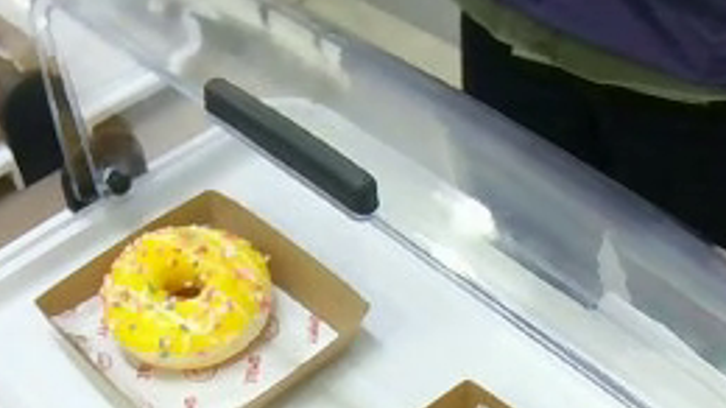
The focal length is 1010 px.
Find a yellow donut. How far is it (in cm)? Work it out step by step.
Location: (188, 289)
Edges: (101, 297), (272, 297)
Size in the image = 272 - 101 = 171 px
True size: about 9.4 cm
Depth = focal length * true size / size in the image = 1010 * 9.4 / 171 = 55.5 cm
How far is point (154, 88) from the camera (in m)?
0.717
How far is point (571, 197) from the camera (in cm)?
37.7
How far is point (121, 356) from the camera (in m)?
0.550
